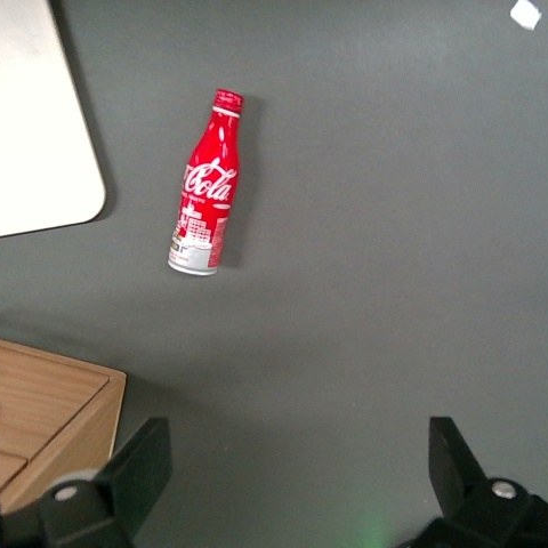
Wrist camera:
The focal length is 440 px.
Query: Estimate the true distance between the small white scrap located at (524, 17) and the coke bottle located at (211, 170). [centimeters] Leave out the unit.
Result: 34.8
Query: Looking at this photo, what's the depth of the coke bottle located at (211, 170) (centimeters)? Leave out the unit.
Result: 42.9
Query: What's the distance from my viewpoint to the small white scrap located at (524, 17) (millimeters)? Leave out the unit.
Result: 436
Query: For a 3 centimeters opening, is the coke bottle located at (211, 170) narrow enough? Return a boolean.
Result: False
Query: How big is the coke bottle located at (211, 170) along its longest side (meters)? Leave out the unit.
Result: 0.185
